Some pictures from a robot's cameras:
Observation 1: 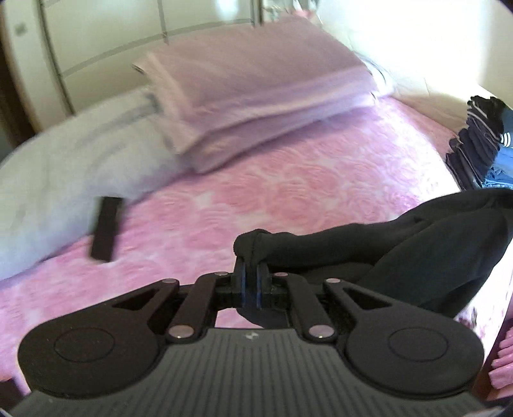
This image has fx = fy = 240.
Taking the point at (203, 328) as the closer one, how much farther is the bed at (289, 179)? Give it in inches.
About 18.7 inches.
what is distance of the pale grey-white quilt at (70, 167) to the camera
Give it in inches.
18.8 inches, roughly.
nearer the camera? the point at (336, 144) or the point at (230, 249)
The point at (230, 249) is closer to the camera.
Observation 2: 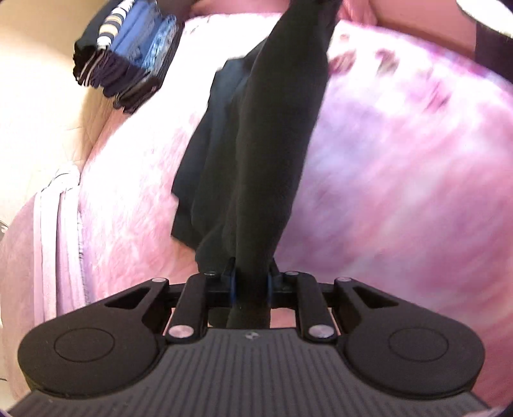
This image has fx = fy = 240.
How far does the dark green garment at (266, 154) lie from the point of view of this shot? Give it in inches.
Looks like 3.8 inches.
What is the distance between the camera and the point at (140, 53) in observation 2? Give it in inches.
That's 20.5 inches.
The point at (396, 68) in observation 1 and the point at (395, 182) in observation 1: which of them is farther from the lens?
Looks like the point at (396, 68) in observation 1.
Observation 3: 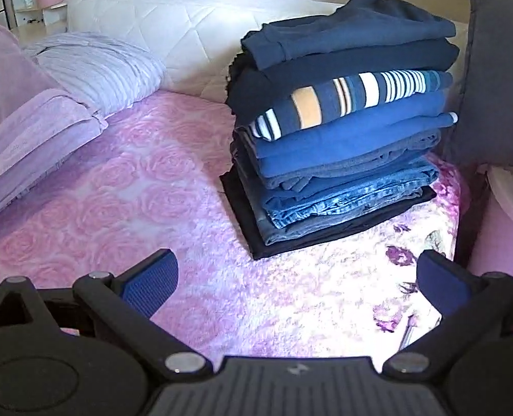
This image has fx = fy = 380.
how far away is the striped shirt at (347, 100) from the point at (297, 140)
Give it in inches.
They're about 3.5 inches apart.
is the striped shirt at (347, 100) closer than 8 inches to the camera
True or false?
false
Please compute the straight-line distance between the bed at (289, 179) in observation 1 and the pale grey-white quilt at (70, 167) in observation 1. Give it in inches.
They're about 22.0 inches apart.
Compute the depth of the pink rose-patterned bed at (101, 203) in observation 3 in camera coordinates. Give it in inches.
32.1 inches.
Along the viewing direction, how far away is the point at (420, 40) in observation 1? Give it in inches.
The depth is 27.3 inches.
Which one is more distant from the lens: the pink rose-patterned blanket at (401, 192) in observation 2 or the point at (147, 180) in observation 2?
It would be the point at (147, 180) in observation 2.
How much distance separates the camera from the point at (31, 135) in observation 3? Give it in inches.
27.7 inches or so.
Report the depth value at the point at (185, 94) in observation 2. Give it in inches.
Somewhere near 17.8 inches.
